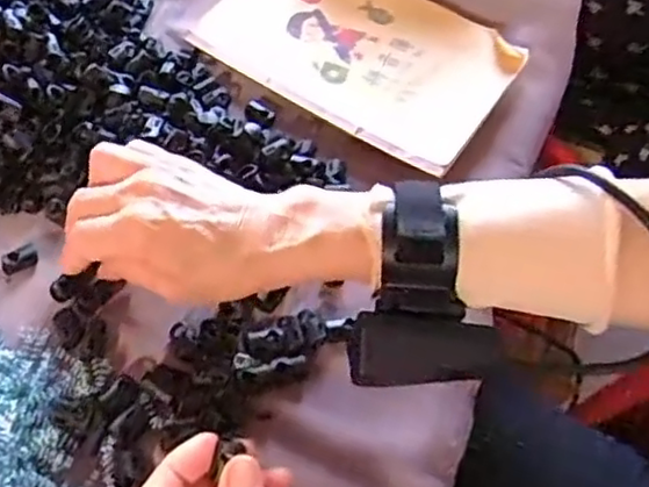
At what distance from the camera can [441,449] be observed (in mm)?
403

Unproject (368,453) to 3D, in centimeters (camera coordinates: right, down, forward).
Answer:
(2.1, 10.5, 39.1)

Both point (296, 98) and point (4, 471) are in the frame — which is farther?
point (296, 98)

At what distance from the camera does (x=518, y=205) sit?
358mm

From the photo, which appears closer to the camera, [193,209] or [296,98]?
[193,209]

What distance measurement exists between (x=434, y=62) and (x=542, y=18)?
11.2 centimetres

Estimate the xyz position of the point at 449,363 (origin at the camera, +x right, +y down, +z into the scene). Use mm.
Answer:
(58, 55, 364)

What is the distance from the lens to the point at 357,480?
0.384 m

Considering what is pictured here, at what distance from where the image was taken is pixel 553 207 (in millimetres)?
352

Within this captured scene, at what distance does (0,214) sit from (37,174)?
0.106 feet

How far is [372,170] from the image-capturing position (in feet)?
1.560

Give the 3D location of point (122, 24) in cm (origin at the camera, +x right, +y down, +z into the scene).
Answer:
(-14.8, -16.0, 50.5)

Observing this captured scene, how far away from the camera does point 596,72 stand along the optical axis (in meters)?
0.799

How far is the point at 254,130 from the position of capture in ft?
1.521

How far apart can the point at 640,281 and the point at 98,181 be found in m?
0.269

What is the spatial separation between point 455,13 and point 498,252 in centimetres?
26.1

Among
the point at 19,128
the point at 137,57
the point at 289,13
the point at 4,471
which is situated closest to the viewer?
the point at 4,471

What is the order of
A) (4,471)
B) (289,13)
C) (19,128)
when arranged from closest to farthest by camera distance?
(4,471) → (19,128) → (289,13)

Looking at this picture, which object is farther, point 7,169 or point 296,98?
point 296,98

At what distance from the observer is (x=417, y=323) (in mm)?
361

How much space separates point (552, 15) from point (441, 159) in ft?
0.623

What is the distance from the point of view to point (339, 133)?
1.579 feet
